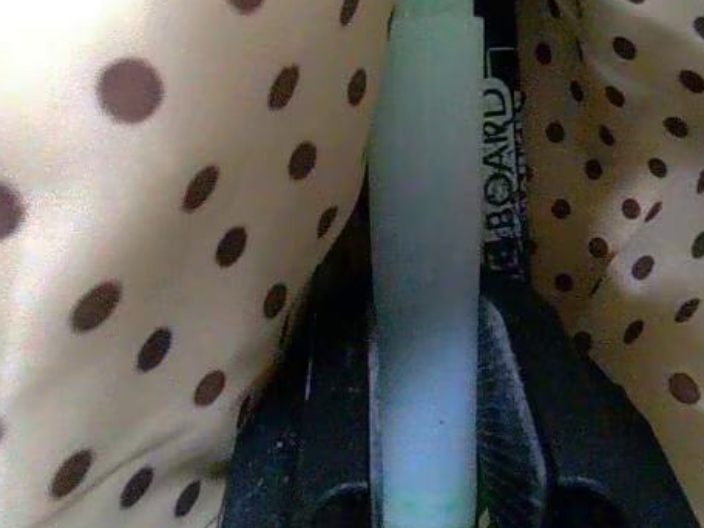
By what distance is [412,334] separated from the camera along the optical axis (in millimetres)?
82

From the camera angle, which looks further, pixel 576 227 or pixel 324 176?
pixel 576 227

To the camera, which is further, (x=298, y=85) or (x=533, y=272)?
(x=533, y=272)

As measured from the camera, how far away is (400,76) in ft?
0.258

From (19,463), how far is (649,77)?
0.292ft

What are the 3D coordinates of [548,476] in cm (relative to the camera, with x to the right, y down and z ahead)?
(1.9, 2.1, 5.9)

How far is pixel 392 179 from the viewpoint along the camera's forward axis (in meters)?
0.081

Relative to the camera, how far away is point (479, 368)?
0.271 ft

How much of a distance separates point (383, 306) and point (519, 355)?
0.020 metres

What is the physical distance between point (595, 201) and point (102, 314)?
0.265ft

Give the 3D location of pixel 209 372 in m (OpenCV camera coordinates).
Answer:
(-0.015, 0.012, 0.067)

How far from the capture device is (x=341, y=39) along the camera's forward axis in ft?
0.200

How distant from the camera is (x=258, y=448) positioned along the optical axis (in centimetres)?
6.7

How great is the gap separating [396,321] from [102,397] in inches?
1.46

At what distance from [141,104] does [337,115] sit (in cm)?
2.1

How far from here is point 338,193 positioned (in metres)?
0.072

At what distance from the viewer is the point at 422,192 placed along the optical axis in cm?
8.0

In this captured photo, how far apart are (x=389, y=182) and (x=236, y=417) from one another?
3.5 centimetres

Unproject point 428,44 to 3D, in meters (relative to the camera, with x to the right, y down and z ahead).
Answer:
(0.010, -0.028, 0.076)

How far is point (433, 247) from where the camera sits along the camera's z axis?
7.9 centimetres

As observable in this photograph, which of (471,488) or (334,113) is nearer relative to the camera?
(334,113)
